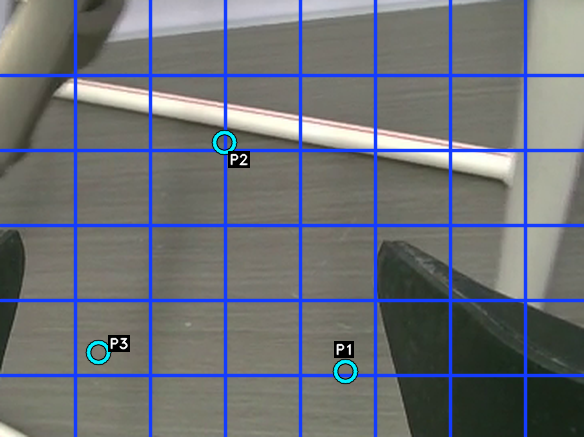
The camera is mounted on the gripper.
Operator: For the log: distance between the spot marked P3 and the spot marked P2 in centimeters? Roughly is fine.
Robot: Approximately 25 cm
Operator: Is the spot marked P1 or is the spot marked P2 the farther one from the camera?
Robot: The spot marked P2
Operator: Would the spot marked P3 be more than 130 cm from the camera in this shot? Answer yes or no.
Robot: No
